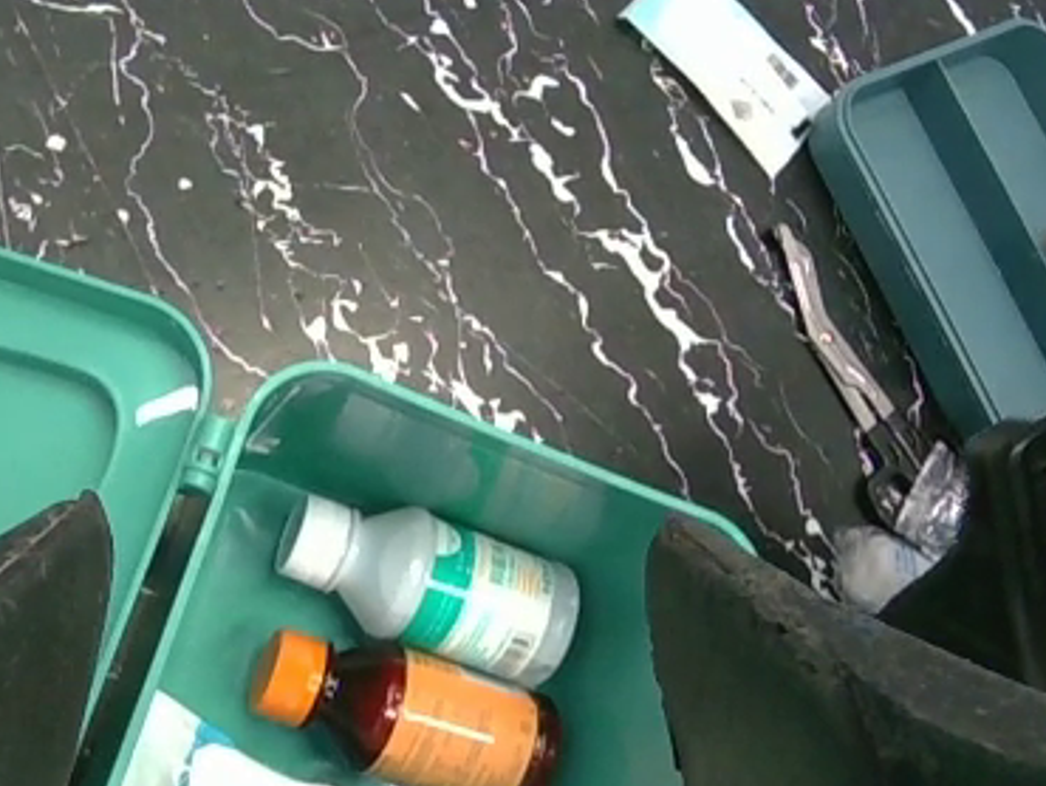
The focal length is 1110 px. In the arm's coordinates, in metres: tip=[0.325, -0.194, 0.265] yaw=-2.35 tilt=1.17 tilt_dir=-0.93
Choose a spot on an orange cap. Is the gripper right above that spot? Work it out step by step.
Orange cap: at (295, 663)
Spot straight below the gripper: (142, 636)
Gap right in the picture ~ 0.044 m
Gap up in the picture ~ -0.009 m
Picture right, in the arm's axes = (cos(yaw), sin(yaw)) = (cos(-2.35), sin(-2.35)) = (-0.703, -0.711)
Picture up, in the arm's axes = (-sin(yaw), cos(yaw)) = (0.711, -0.703)
Move = gap right * picture right + gap up * picture up = 0.044 * (-0.703, -0.711) + (-0.009) * (0.711, -0.703) = (-0.037, -0.025) m
New position = tip + move = (0.325, -0.194) + (-0.037, -0.025) = (0.288, -0.219) m
Distance to move = sqrt((-0.037)**2 + (-0.025)**2) = 0.045 m
Lined up (within 0.02 m)? 0.045 >= 0.02, so no
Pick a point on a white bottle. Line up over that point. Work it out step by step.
White bottle: at (439, 586)
Spot straight below the gripper: (142, 636)
Gap right in the picture ~ 0.088 m
Gap up in the picture ~ 0.016 m
Picture right, in the arm's axes = (cos(yaw), sin(yaw)) = (cos(-2.35), sin(-2.35)) = (-0.703, -0.711)
Picture up, in the arm's axes = (-sin(yaw), cos(yaw)) = (0.711, -0.703)
Move = gap right * picture right + gap up * picture up = 0.088 * (-0.703, -0.711) + 0.016 * (0.711, -0.703) = (-0.050, -0.074) m
New position = tip + move = (0.325, -0.194) + (-0.050, -0.074) = (0.275, -0.268) m
Distance to move = sqrt((-0.050)**2 + (-0.074)**2) = 0.089 m
Already lined up (within 0.02 m)? 0.089 >= 0.02, so no
